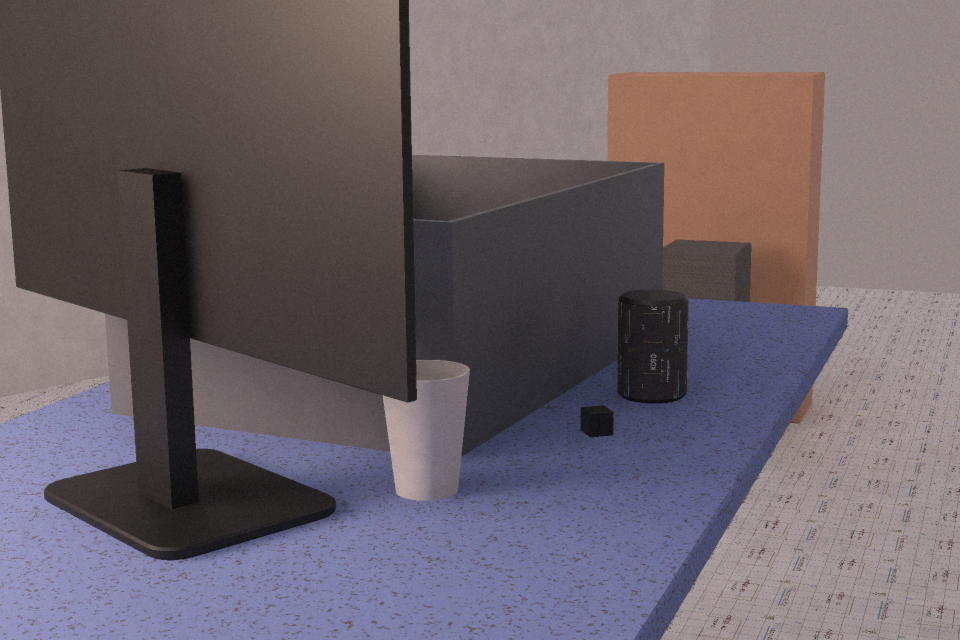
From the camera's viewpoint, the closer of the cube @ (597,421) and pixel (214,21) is pixel (214,21).
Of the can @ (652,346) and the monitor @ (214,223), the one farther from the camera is the can.
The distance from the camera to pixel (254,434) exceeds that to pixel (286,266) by 37 cm.
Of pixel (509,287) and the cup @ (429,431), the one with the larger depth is pixel (509,287).
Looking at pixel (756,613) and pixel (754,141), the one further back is pixel (754,141).
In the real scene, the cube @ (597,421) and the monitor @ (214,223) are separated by 45 cm, point to point.
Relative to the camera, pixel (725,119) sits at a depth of 370 cm.
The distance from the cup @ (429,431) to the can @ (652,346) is 38 cm.
